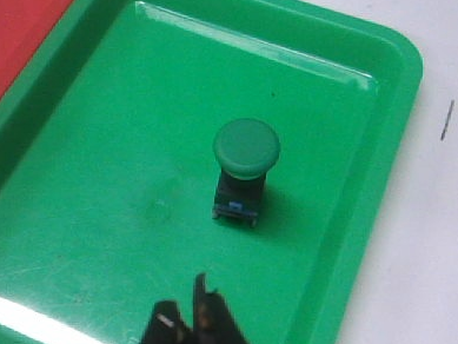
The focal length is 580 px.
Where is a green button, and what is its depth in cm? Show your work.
Pixel: (247, 146)
Endpoints: (223, 169), (268, 125)
Size in the image = sqrt((268 - 223)^2 + (169 - 125)^2) = 63 px
Real size ≈ 3.7 cm
Depth = focal length * real size / size in the image = 580 * 3.7 / 63 = 34.1 cm
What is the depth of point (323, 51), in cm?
44.5
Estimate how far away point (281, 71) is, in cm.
44.9
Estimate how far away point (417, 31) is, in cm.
46.6
